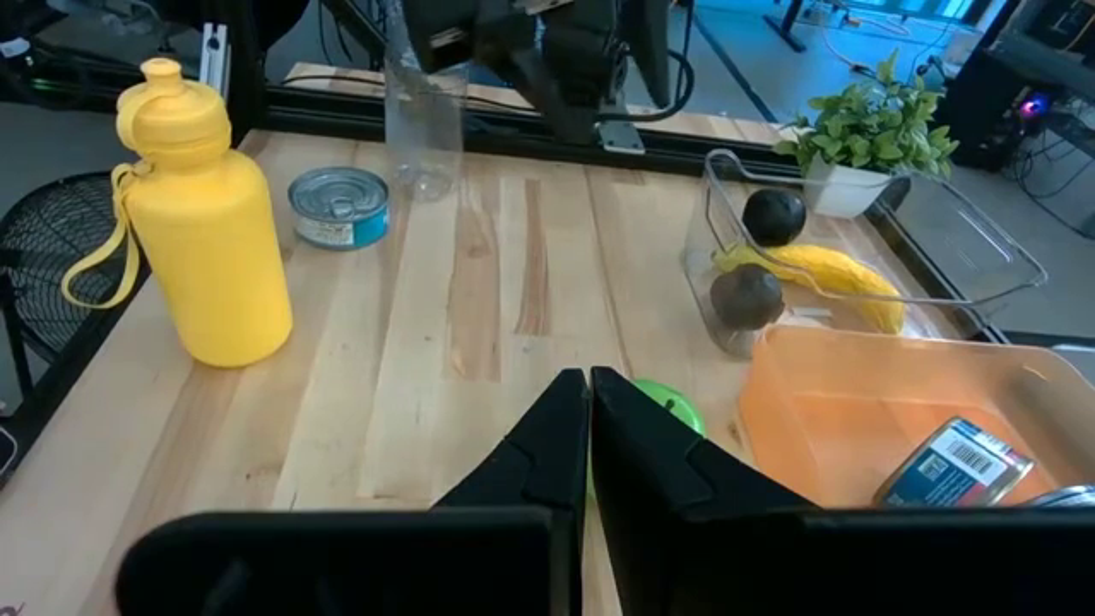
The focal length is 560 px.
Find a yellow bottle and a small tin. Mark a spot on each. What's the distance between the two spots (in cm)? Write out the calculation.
Yellow bottle: at (192, 194), depth ~ 29.4 cm
Small tin: at (336, 194), depth ~ 48.9 cm
Offset in the image plane ~ 3.8 cm
Depth offset = 48.9 - 29.4 = 19.5 cm
Straight-line distance = sqrt(offset in the image plane**2 + depth offset**2) = sqrt(3.8**2 + 19.5**2) = 19.9 cm
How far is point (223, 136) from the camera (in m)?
0.297
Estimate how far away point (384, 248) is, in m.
0.495
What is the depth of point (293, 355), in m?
0.396
